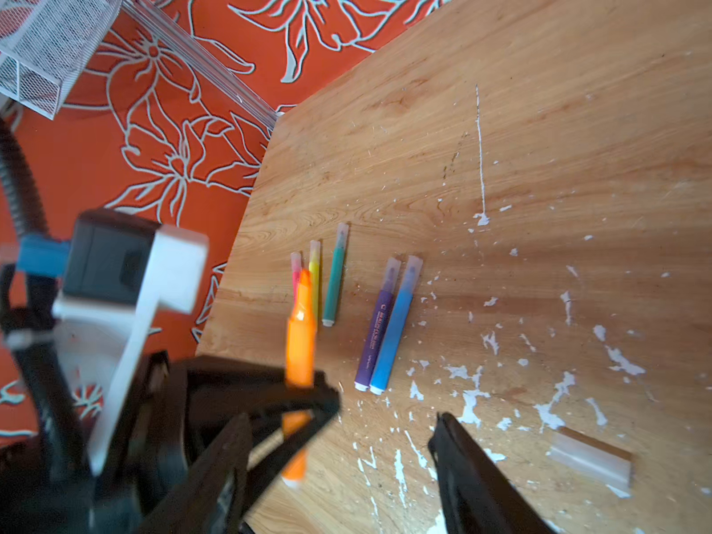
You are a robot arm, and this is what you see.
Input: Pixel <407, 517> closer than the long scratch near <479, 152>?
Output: yes
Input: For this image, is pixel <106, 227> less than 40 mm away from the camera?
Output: no
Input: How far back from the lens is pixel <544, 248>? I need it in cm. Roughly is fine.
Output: 25 cm
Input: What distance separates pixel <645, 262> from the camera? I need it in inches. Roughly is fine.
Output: 8 in
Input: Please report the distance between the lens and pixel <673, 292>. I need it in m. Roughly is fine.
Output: 0.19 m
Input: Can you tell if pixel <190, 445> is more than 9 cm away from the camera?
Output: yes
